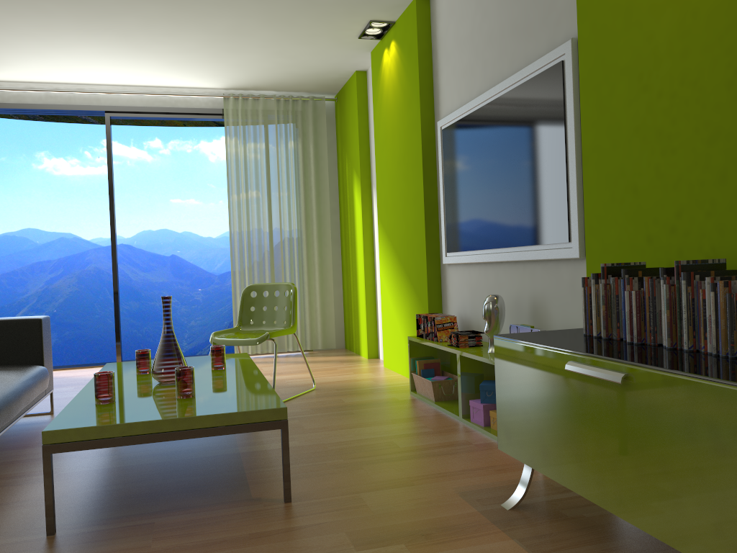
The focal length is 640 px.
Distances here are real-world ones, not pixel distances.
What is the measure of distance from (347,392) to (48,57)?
361 cm

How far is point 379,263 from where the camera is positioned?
17.6 feet

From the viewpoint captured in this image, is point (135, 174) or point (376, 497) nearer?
point (376, 497)

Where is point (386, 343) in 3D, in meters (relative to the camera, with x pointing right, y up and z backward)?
(0.15, -0.56, -5.28)

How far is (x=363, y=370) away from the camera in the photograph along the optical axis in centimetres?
522

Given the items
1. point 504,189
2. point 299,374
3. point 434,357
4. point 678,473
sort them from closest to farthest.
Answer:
point 678,473 < point 504,189 < point 434,357 < point 299,374

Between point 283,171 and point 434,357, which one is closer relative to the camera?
point 434,357

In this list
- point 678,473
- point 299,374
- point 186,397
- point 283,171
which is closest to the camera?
point 678,473

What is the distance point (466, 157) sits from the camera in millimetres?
3774

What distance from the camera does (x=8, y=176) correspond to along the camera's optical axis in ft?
36.3

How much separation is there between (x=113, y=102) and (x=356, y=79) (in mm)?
2349

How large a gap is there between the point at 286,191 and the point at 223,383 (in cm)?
378

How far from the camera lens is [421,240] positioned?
4373mm

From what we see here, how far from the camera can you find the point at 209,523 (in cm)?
215

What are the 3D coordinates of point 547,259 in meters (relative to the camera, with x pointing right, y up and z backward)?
(0.83, 0.08, -2.98)

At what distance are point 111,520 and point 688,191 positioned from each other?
2213mm

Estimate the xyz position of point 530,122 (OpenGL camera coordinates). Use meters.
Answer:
(0.78, 0.74, -3.06)

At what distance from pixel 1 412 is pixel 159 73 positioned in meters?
3.76

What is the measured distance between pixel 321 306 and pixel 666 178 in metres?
4.66

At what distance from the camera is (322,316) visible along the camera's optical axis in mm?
6502

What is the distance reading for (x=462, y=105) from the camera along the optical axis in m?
3.88

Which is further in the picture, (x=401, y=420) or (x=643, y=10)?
(x=401, y=420)

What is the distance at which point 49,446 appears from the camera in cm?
210
